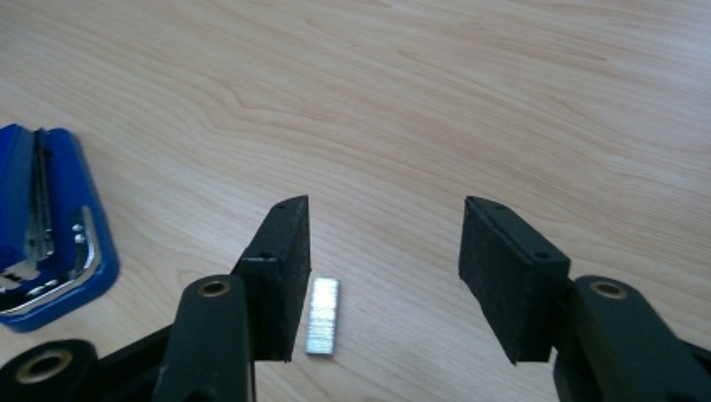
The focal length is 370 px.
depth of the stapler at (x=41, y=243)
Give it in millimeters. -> About 183 millimeters.
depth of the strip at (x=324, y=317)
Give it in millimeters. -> About 171 millimeters.
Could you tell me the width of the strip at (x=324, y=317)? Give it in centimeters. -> The strip at (x=324, y=317): about 1.3 centimeters.
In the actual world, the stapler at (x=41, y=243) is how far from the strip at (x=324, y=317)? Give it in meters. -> Around 0.148 meters.
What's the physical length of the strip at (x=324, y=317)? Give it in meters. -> Somewhere around 0.034 meters.
